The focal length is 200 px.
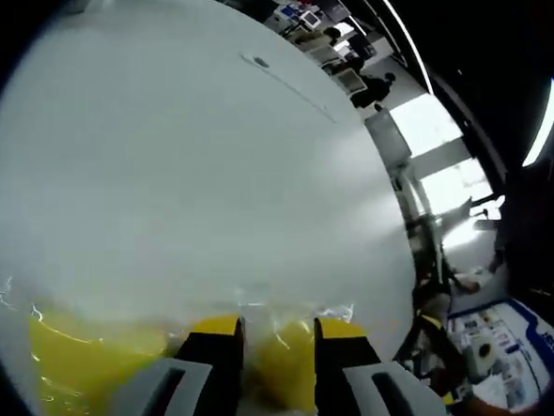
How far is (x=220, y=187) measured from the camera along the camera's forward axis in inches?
6.21

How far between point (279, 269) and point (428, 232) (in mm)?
801

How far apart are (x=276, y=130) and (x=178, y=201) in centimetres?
17.0

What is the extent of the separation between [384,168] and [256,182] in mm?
751

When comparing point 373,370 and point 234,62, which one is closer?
point 373,370

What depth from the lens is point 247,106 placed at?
0.749ft

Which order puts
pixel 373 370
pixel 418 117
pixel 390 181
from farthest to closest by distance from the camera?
pixel 418 117 > pixel 390 181 > pixel 373 370

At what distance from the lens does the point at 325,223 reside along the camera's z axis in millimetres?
246

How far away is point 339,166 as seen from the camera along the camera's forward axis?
1.159ft

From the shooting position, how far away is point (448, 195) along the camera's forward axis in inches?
120.73

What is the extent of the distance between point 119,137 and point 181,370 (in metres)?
0.152

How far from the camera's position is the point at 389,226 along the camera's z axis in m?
0.471

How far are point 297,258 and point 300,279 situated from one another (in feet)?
0.067

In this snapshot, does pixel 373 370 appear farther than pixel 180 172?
No

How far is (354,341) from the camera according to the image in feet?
0.238

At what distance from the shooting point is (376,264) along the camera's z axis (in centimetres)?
32.0

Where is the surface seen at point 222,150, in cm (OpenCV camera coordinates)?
(-5.0, -5.3, 17.3)

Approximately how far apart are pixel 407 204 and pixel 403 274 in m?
1.618

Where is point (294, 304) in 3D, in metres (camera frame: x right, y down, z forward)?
(0.015, 0.086, 0.162)

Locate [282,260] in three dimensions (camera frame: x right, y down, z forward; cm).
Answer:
(0.5, 4.7, 17.3)

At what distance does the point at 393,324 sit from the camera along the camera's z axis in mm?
309

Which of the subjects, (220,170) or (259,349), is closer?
(259,349)

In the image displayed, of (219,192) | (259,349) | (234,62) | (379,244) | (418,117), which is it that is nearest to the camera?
(259,349)
